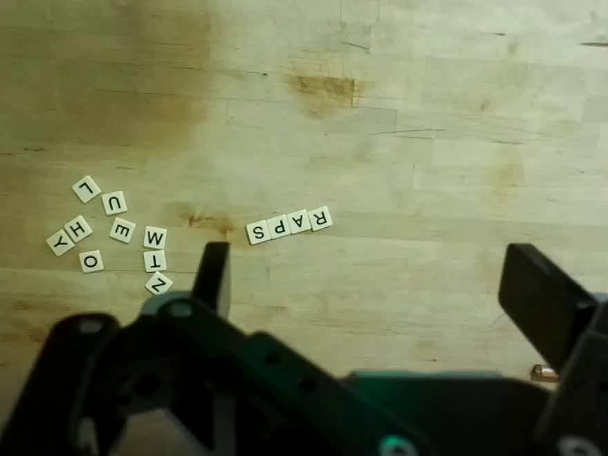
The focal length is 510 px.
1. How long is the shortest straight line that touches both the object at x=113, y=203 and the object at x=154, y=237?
24 millimeters
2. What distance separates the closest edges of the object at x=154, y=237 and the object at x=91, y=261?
42 millimeters
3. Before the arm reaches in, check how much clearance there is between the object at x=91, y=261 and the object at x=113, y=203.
35 millimeters
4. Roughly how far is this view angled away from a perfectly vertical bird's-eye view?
12°
